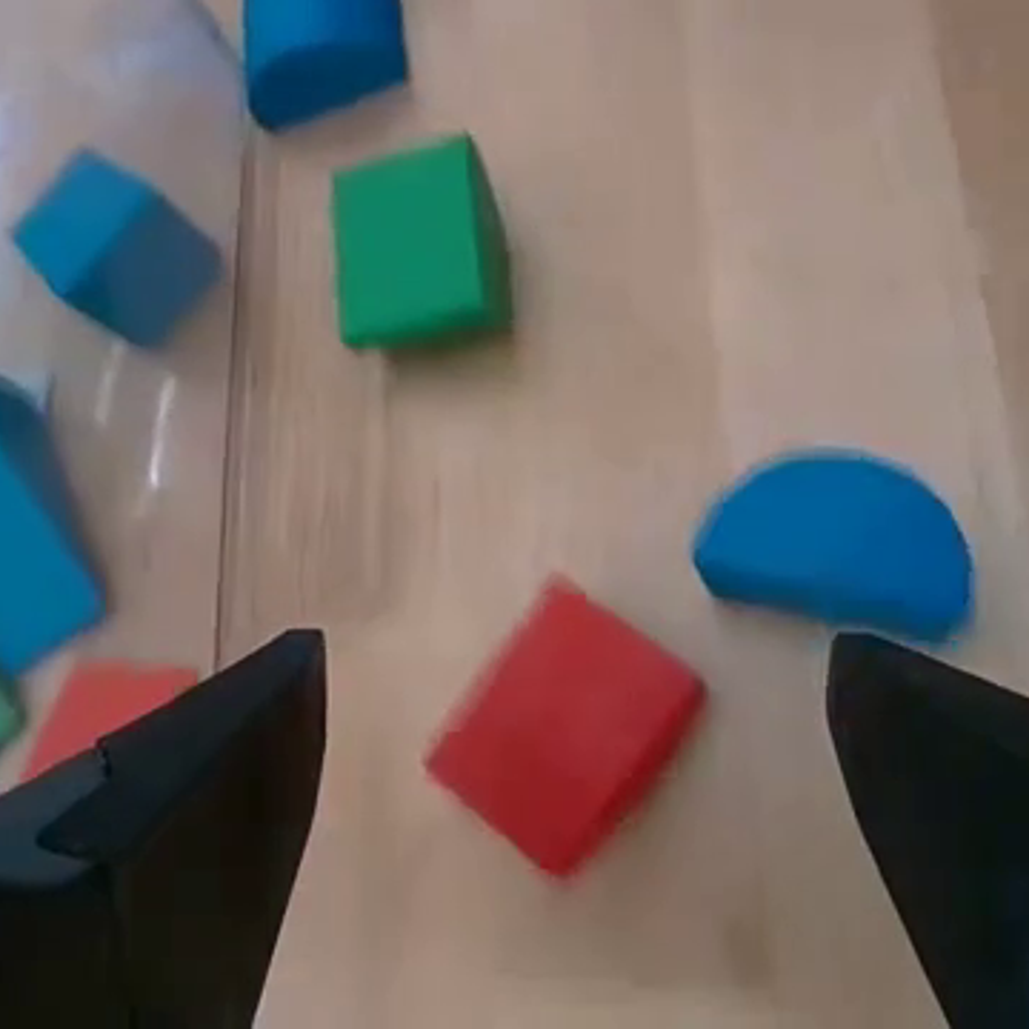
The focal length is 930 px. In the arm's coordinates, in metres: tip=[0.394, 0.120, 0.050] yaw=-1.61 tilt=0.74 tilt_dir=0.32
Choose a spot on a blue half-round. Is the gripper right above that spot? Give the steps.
Blue half-round: pixel (836, 544)
Spot straight below the gripper: (638, 720)
Offset right in the image ≈ 0.030 m
Offset up in the image ≈ 0.022 m
Image right, in the arm's axes = (cos(yaw), sin(yaw)) = (cos(-1.61), sin(-1.61)) = (-0.039, -0.999)
Image up, in the arm's axes = (-sin(yaw), cos(yaw)) = (0.999, -0.039)
Move = offset right × image right + offset up × image up = 0.030 × (-0.039, -0.999) + 0.022 × (0.999, -0.039) = (0.021, -0.031) m
Target = tip + move = (0.394, 0.120) + (0.021, -0.031) = (0.415, 0.089) m
Length of the move = √(0.021² + (-0.031)²) = 0.037 m
Lined up (within 0.02 m)? 0.037 ≥ 0.02, so no
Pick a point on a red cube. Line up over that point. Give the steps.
Red cube: pixel (558, 724)
Spot straight below the gripper: (638, 720)
Offset right in the image ≈ -0.012 m
Offset up in the image ≈ 0.000 m
Image right, in the arm's axes = (cos(yaw), sin(yaw)) = (cos(-1.61), sin(-1.61)) = (-0.039, -0.999)
Image up, in the arm's axes = (-sin(yaw), cos(yaw)) = (0.999, -0.039)
Move = offset right × image right + offset up × image up = -0.012 × (-0.039, -0.999) + 0.000 × (0.999, -0.039) = (0.000, 0.012) m
Target = tip + move = (0.394, 0.120) + (0.000, 0.012) = (0.394, 0.132) m
Length of the move = √(0.000² + 0.012²) = 0.012 m
Lined up to begin with (within 0.02 m)? 0.012 < 0.02, so yes
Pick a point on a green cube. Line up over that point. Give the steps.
Green cube: pixel (415, 247)
Spot straight below the gripper: (638, 720)
Offset right in the image ≈ -0.037 m
Offset up in the image ≈ 0.090 m
Image right, in the arm's axes = (cos(yaw), sin(yaw)) = (cos(-1.61), sin(-1.61)) = (-0.039, -0.999)
Image up, in the arm's axes = (-sin(yaw), cos(yaw)) = (0.999, -0.039)
Move = offset right × image right + offset up × image up = -0.037 × (-0.039, -0.999) + 0.090 × (0.999, -0.039) = (0.091, 0.033) m
Target = tip + move = (0.394, 0.120) + (0.091, 0.033) = (0.485, 0.153) m
Length of the move = √(0.091² + 0.033²) = 0.097 m
Lined up to begin with (within 0.02 m)? 0.097 ≥ 0.02, so no
